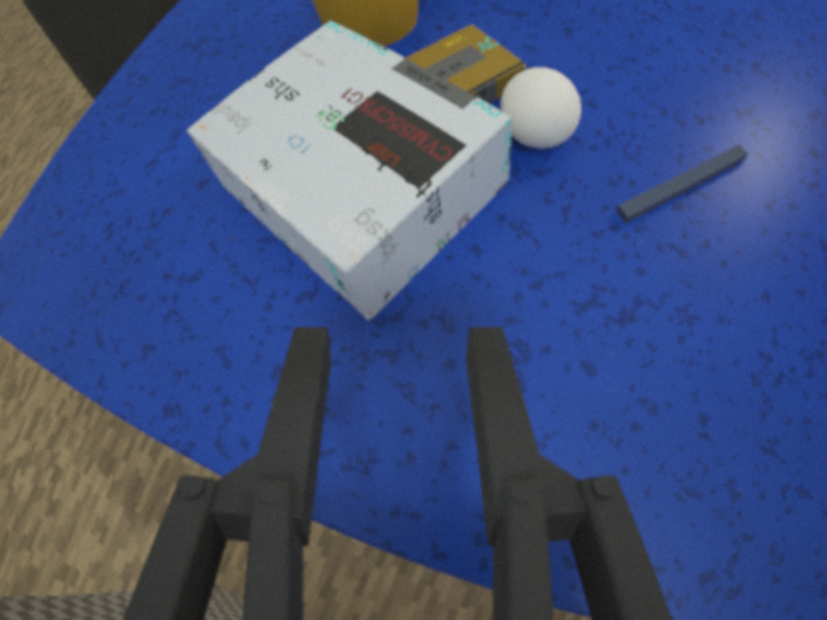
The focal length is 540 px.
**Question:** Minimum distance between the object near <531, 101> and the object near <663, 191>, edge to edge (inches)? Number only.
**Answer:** 1.7

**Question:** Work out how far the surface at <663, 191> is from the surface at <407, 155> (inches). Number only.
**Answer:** 5.4

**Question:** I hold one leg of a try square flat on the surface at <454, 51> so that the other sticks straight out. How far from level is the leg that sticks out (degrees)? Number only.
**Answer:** 90

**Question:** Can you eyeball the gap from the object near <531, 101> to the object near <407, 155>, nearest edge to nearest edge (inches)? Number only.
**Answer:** 0.6

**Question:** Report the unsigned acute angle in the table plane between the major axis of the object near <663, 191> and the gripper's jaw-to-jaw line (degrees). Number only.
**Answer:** 24

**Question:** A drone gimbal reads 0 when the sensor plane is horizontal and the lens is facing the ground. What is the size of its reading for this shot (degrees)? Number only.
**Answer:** 23

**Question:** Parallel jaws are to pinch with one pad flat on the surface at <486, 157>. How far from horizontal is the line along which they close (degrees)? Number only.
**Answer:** 0

